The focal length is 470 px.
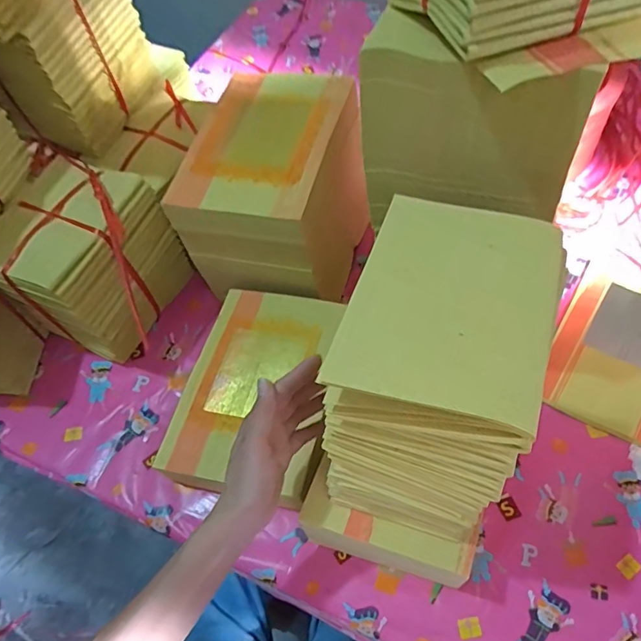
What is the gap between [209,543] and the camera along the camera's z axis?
1.131ft

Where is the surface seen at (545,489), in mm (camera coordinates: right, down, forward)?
(243, 183, 454)

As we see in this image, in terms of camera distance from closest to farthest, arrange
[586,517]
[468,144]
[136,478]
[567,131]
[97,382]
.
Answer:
1. [567,131]
2. [468,144]
3. [586,517]
4. [136,478]
5. [97,382]

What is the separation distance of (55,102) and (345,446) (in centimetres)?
49.9

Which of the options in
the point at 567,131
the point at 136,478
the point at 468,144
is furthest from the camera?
the point at 136,478

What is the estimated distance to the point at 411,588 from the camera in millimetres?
426

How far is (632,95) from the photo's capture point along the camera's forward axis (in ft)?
2.510

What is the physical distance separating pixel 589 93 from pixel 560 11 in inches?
2.12

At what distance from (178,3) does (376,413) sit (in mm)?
871

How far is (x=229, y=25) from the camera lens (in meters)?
0.998

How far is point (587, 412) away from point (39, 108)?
69.2cm

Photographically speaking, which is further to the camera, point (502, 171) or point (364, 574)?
point (364, 574)

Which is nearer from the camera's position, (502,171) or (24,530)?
(502,171)

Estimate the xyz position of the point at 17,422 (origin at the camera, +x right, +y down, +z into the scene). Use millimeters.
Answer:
(-363, 132, 608)

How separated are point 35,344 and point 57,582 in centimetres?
91.4

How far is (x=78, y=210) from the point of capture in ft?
1.923

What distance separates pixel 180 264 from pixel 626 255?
1.953 ft

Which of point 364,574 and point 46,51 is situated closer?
point 364,574

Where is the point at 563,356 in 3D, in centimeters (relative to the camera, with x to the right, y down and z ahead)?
(30.0, 4.7, 54.1)

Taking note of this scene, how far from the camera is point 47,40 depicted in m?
0.546

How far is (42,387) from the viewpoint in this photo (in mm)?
627

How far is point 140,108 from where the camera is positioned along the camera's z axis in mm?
683

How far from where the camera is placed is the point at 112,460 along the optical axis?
55.7 cm
